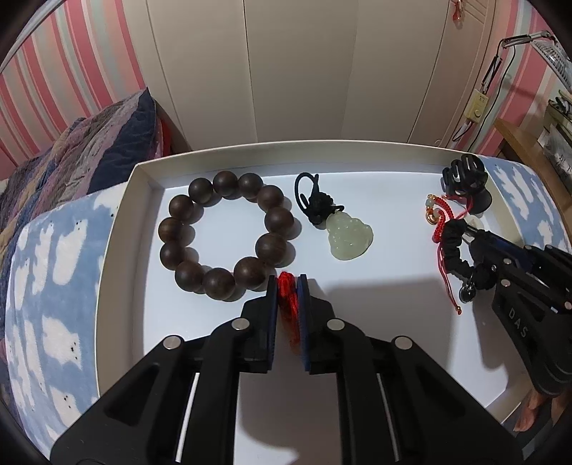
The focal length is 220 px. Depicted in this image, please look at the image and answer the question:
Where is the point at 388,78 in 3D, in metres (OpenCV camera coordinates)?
(0.434, -0.630, 0.700)

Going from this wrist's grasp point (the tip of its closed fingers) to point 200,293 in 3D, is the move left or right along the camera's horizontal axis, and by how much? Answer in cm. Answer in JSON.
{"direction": "left", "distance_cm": 5.3}

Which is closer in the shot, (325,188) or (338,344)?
(338,344)

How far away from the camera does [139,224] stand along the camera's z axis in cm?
14.0

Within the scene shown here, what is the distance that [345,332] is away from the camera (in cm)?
7.0

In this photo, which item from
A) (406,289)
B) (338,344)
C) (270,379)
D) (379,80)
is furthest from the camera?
(379,80)

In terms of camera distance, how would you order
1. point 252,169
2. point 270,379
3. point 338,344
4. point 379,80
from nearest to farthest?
1. point 338,344
2. point 270,379
3. point 252,169
4. point 379,80

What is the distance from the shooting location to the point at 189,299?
12.6 cm

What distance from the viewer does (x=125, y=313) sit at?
10.8 centimetres

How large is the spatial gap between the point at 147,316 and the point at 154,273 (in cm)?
3.1

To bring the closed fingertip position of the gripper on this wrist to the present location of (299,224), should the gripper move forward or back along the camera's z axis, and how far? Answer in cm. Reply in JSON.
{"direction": "forward", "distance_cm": 2.2}

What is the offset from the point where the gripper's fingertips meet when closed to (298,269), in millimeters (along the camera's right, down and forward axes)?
(8, -9, 6)

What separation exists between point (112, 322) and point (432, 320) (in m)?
0.207

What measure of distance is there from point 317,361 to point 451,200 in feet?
0.637

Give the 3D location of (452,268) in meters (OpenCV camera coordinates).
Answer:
(0.119, 0.029, 0.123)

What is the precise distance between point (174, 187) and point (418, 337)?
0.706 feet

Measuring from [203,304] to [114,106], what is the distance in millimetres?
1313

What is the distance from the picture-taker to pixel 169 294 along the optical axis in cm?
12.6

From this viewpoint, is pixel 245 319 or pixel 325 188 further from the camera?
pixel 325 188

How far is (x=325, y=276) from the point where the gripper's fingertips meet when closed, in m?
0.026

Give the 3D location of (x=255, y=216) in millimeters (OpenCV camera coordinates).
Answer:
(-21, -8, 154)

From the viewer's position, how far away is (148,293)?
0.411ft

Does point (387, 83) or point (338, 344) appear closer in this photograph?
point (338, 344)

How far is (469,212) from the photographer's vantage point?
0.158 metres

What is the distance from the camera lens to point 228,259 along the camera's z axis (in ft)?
0.456

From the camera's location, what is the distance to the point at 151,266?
0.442ft

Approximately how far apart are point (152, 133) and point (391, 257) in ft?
2.611
